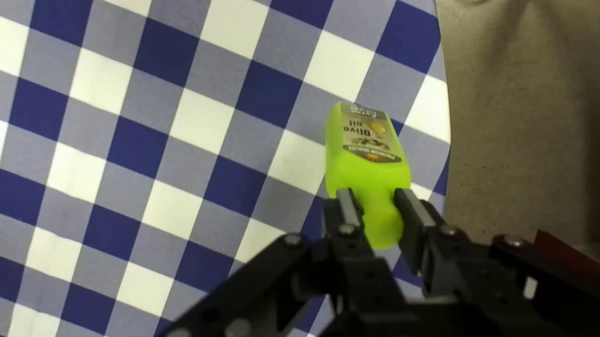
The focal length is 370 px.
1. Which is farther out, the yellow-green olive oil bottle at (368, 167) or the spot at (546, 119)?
The spot at (546, 119)
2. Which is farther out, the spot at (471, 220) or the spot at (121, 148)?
The spot at (471, 220)
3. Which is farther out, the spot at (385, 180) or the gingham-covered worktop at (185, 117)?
The gingham-covered worktop at (185, 117)
